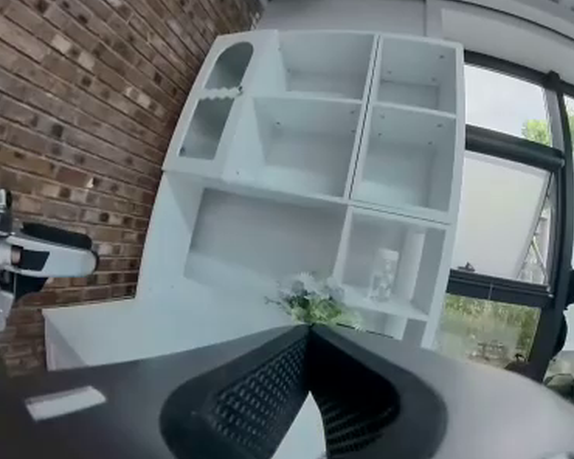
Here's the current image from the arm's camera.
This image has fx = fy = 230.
> Is point x=337, y=20 nearer than 70 inches to the camera or not? Return a boolean.
True
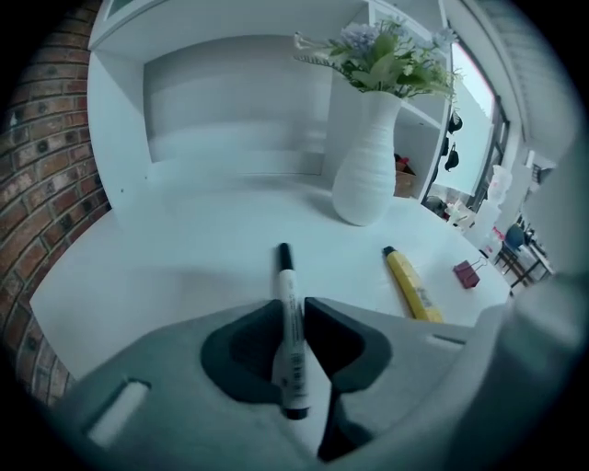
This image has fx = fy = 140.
> Is point x=320, y=246 nearer than 3 inches to the camera or not? Return a boolean.
False
